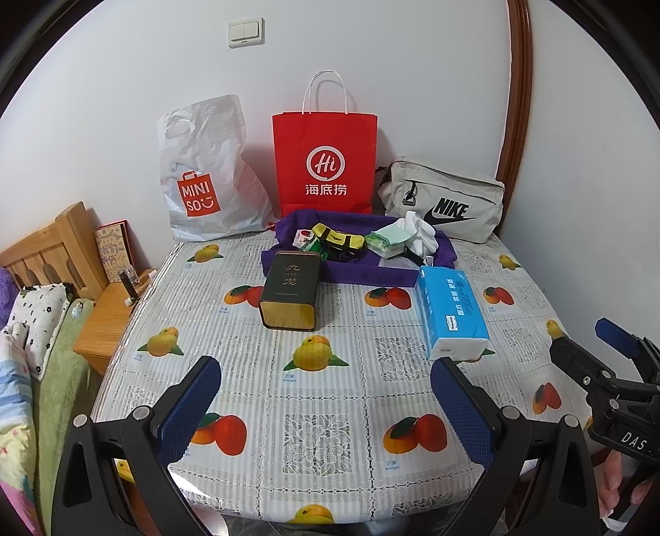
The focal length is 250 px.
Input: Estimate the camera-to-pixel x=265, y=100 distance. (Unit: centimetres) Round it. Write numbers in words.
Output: Fifty centimetres.
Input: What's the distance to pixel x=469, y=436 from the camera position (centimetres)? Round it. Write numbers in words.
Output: Seven centimetres.
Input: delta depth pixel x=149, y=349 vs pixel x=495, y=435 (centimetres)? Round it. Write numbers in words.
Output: Twenty-seven centimetres.
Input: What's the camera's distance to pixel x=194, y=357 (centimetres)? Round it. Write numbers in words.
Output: Thirty-three centimetres.
